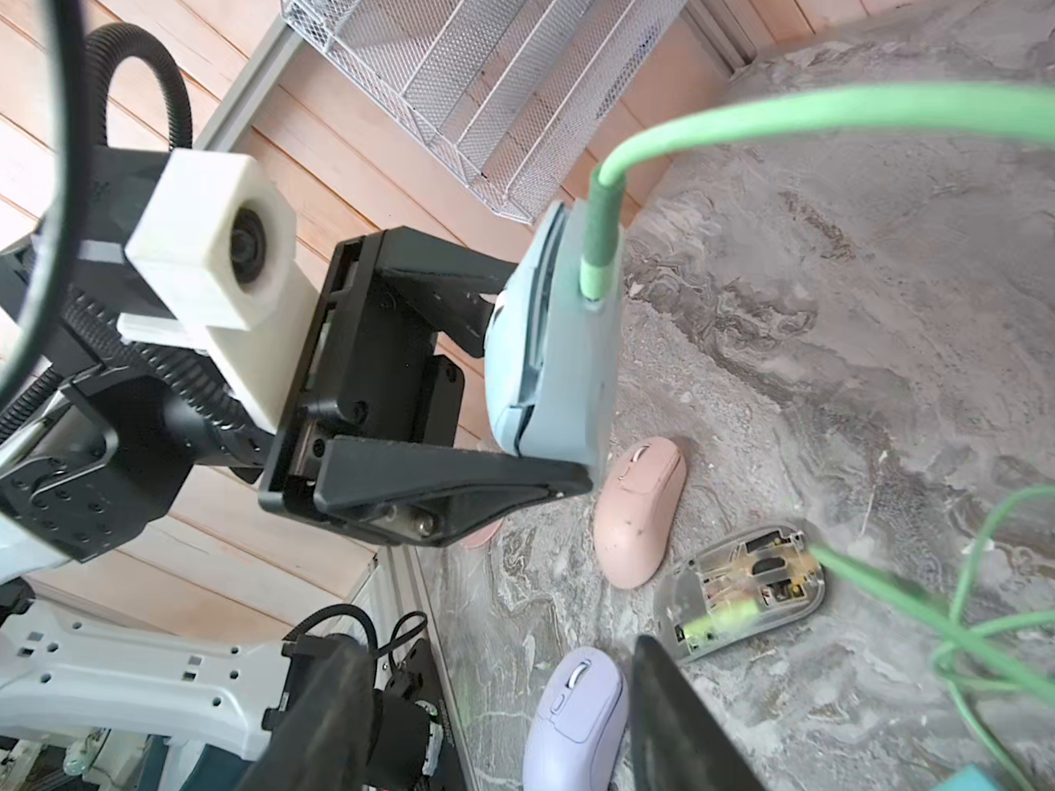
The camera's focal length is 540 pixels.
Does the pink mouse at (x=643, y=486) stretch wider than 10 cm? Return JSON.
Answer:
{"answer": false}
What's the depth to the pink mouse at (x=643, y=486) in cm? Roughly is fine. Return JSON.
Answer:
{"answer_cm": 40}
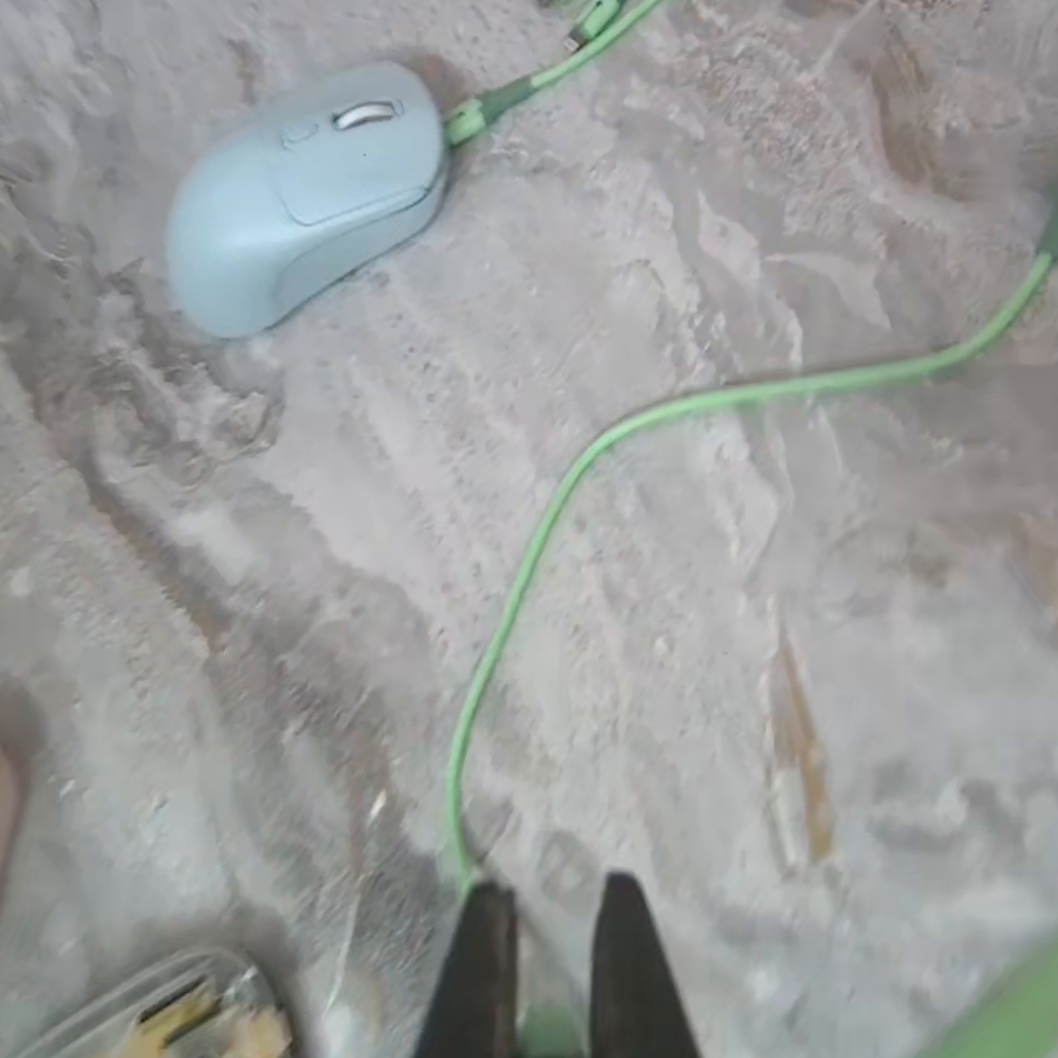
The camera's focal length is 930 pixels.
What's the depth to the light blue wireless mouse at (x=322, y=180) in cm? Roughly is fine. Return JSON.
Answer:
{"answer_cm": 28}
